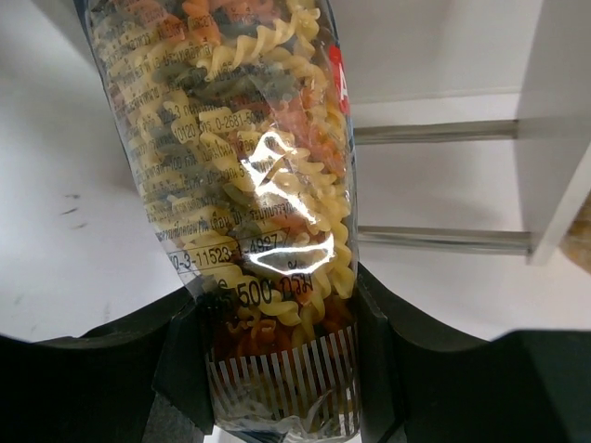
What's the distance from my viewpoint to the spot at (35, 355)?
A: 5.3 inches
B: 3.0 inches
C: 1.0 inches
D: 1.7 inches
Answer:
D
How far into the scene is the spot at (242, 324), counting from the camera?
A: 7.7 inches
B: 3.7 inches
C: 16.1 inches
Answer:
B
How distant is the spot at (35, 355) from the spot at (565, 116)?
A: 9.1 inches
B: 13.5 inches
C: 6.1 inches
D: 20.1 inches
Answer:
B
Depth comparison between the spot at (132, 309) and the spot at (565, 116): which is farther?
A: the spot at (565, 116)
B: the spot at (132, 309)
Answer:
B
Camera distance of the spot at (322, 394)?
A: 2.6 inches
B: 3.8 inches
Answer:
B
Please compute the straight-line distance between the spot at (242, 324) and the spot at (322, 394).
A: 1.1 inches
B: 0.6 inches
C: 0.3 inches
D: 2.2 inches
Answer:
A
Range to the spot at (48, 281)?
A: 14.5 inches
B: 10.0 inches
Answer:
B
